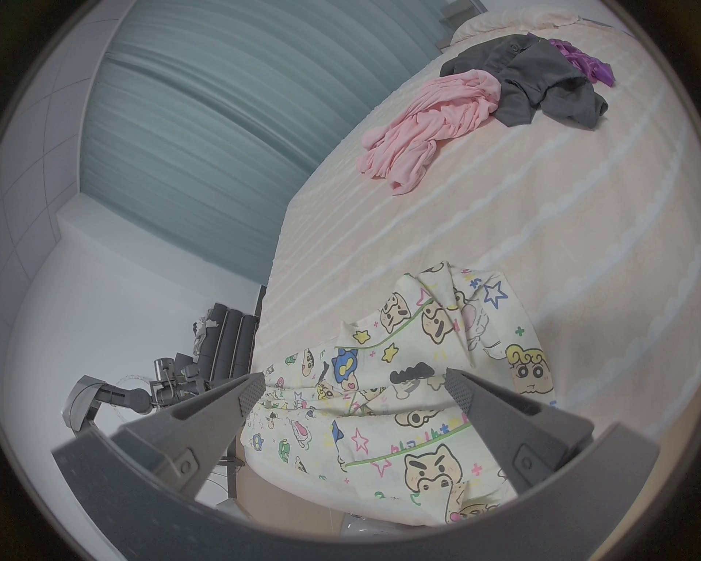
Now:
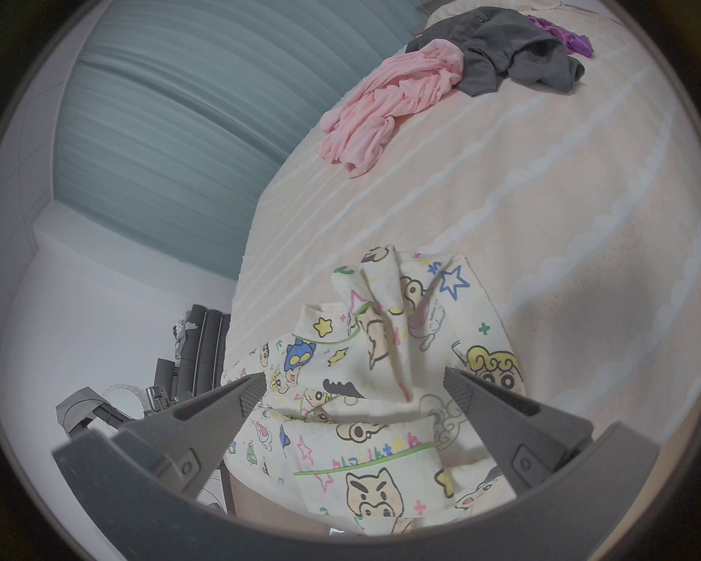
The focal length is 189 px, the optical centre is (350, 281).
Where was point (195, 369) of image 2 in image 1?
[212, 366]
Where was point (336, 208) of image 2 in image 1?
[381, 222]
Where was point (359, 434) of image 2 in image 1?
[417, 420]
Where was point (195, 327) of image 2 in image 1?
[216, 325]
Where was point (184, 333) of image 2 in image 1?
[204, 330]
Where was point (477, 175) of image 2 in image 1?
[514, 205]
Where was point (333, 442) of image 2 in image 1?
[392, 429]
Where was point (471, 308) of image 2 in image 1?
[509, 315]
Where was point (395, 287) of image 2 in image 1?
[452, 297]
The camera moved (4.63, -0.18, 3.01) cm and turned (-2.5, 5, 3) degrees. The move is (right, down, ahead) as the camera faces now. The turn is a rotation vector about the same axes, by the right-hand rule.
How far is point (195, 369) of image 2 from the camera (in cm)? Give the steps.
Same point in image 1: (212, 366)
Lens distortion: too large to triangulate
Depth by eye: about 130.9 cm
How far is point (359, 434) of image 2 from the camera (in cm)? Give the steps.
Same point in image 1: (417, 420)
Lens distortion: too large to triangulate
Depth by eye: about 11.4 cm
